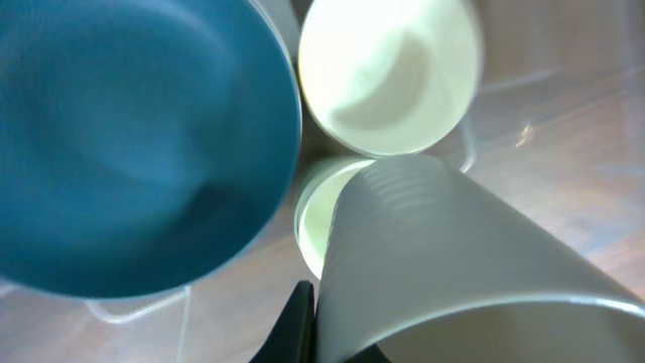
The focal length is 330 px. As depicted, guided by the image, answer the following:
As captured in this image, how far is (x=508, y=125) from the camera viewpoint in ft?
1.005

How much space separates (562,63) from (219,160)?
32.2 cm

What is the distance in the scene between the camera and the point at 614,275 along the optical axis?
1.206 ft

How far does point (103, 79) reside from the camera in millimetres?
214

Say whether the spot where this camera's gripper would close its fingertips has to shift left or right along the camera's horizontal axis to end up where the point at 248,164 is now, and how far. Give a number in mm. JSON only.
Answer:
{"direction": "left", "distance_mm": 53}

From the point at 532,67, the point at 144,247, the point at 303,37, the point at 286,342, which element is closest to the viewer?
the point at 286,342

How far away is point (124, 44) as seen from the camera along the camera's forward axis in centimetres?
21.2

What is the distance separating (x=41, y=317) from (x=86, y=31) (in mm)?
227

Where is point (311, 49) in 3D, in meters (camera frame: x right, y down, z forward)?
(-0.007, -0.080, 0.197)

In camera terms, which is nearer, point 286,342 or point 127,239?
point 286,342

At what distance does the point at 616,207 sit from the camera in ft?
1.143

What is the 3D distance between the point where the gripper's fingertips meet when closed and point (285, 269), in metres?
0.206

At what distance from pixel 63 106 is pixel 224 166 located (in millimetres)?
107

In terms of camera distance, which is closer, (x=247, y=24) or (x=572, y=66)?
(x=247, y=24)

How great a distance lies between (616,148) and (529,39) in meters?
0.154

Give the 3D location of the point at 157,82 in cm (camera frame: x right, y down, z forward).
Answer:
(-11.4, -6.9, 22.3)

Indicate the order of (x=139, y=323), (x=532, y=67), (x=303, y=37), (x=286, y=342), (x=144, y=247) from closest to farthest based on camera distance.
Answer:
1. (x=286, y=342)
2. (x=303, y=37)
3. (x=144, y=247)
4. (x=139, y=323)
5. (x=532, y=67)

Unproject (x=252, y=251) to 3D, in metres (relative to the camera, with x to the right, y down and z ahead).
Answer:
(-0.062, 0.060, 0.285)

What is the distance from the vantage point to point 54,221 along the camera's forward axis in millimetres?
204

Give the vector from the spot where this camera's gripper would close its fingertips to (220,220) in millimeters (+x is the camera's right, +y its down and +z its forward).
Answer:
(-72, -7, 134)

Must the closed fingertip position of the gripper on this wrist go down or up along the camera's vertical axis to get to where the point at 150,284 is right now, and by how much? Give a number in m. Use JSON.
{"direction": "down", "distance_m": 0.028}

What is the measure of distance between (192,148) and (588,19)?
0.368 metres

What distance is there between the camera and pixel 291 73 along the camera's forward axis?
0.201m

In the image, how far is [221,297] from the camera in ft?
0.944

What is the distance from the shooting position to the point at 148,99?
223 millimetres

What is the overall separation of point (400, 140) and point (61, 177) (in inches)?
8.95

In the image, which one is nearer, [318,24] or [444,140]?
[318,24]
